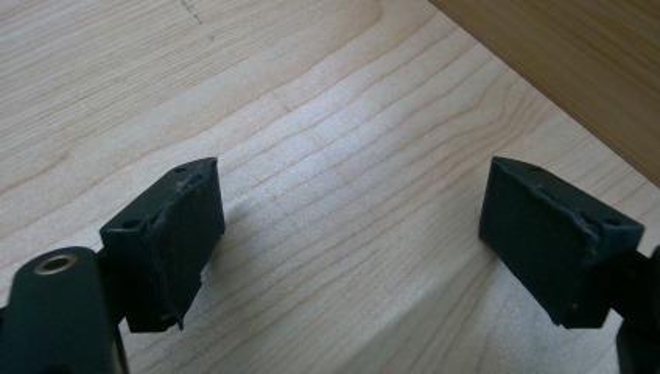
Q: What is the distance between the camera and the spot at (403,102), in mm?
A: 120
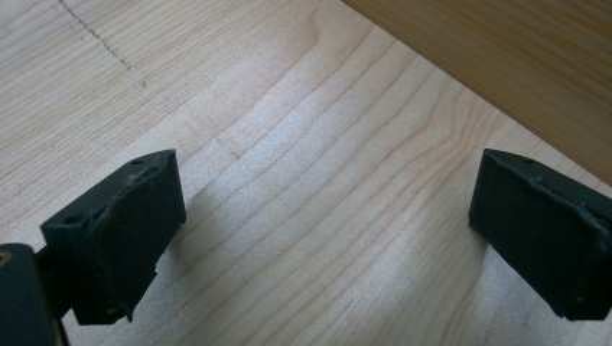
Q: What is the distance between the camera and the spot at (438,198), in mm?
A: 99
